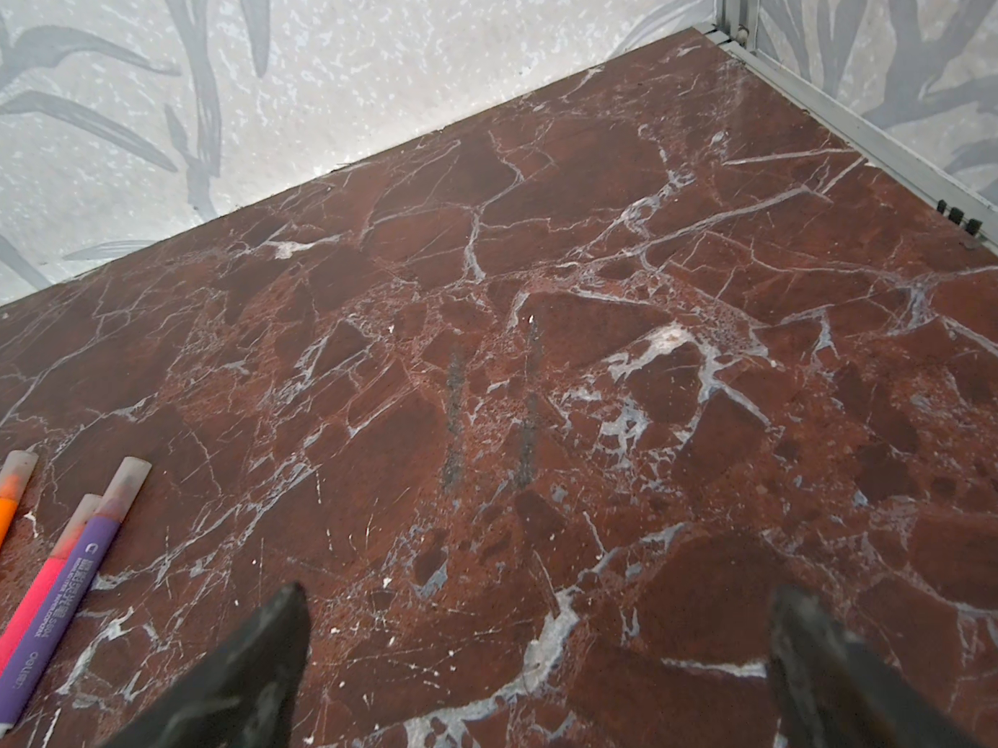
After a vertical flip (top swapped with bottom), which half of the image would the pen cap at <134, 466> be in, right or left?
Left
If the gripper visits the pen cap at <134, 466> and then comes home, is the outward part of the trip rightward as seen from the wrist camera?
No
